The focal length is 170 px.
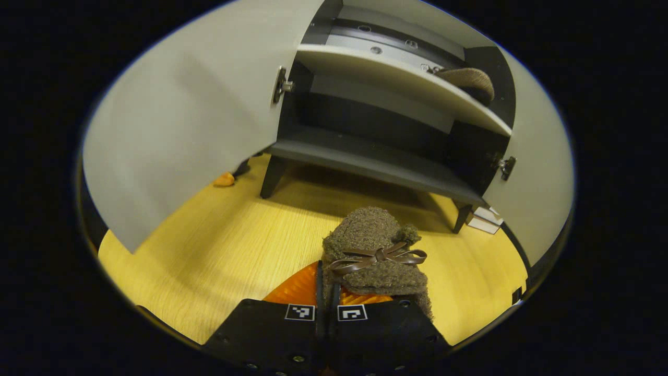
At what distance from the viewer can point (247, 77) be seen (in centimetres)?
11.5

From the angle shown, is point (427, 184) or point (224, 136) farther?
point (427, 184)

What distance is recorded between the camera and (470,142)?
360mm

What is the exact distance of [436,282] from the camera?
200mm

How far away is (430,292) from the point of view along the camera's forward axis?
0.180 metres

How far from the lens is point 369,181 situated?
0.464 meters

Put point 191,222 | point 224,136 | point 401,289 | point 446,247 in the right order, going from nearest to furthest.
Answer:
1. point 401,289
2. point 224,136
3. point 191,222
4. point 446,247

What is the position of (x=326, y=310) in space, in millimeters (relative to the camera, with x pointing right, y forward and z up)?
(-4, 69, -76)

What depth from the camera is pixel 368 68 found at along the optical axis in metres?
0.221

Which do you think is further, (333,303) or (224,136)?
(224,136)

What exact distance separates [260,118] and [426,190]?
29.7cm

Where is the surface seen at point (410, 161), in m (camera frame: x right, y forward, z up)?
(0.189, 0.369, 0.077)

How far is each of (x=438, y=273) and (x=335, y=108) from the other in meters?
0.538

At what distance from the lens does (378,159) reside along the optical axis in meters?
0.319

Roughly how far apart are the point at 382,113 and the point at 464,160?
30.4 centimetres

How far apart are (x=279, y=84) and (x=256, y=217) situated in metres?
0.242

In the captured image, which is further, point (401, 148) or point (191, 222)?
point (401, 148)

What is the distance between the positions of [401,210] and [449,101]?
0.316 m

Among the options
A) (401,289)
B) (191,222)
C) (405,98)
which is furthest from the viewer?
(405,98)

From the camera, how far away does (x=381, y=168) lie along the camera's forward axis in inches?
11.03

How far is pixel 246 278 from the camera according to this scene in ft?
0.526

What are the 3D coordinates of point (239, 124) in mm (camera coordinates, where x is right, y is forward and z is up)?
(-101, 148, 81)

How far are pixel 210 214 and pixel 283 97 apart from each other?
0.836 feet
